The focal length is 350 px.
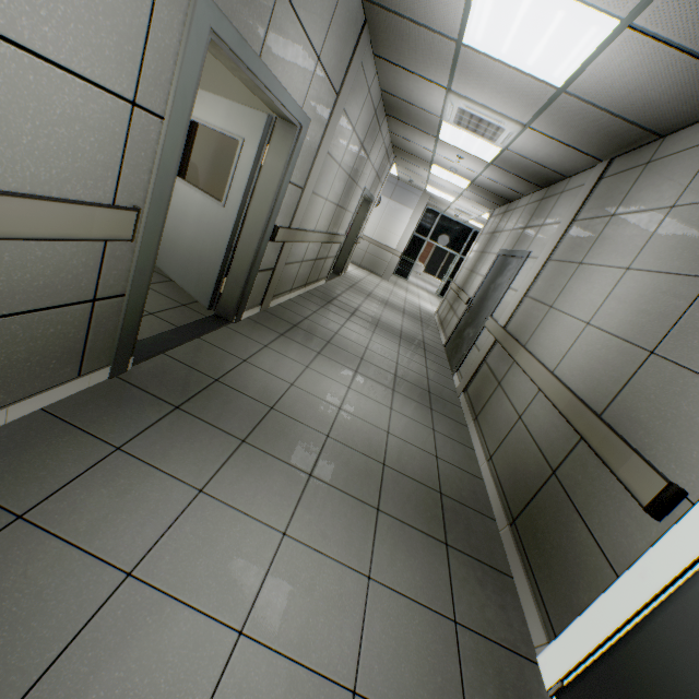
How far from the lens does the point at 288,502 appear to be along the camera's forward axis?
2043 millimetres

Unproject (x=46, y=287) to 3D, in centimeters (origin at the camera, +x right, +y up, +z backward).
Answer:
(-140, 29, -162)

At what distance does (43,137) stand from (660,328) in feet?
10.6

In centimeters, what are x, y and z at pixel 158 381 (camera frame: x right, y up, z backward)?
(-136, -23, -250)

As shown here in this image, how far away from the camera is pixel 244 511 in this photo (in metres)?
1.87

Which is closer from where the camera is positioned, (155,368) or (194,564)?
(194,564)

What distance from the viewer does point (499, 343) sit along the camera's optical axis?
4.37 meters

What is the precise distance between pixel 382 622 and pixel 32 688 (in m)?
1.30

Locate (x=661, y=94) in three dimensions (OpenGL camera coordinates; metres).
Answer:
(2.32, 1.90, -2.60)

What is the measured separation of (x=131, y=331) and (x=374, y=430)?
206cm

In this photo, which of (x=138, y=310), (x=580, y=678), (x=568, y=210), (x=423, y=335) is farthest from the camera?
(x=423, y=335)

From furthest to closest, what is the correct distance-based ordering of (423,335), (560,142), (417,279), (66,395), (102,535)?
(417,279), (423,335), (560,142), (66,395), (102,535)

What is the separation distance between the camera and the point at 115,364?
7.51 feet

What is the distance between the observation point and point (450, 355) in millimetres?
6555

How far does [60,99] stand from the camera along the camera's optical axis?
1.32 metres

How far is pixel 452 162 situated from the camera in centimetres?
693

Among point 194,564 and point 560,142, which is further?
point 560,142

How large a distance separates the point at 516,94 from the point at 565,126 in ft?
2.11

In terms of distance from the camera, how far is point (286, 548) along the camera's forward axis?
178 cm

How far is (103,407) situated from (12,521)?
782 mm

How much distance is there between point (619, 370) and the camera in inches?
89.8

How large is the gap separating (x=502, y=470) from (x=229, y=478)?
229 cm

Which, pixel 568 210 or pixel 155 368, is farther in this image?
pixel 568 210
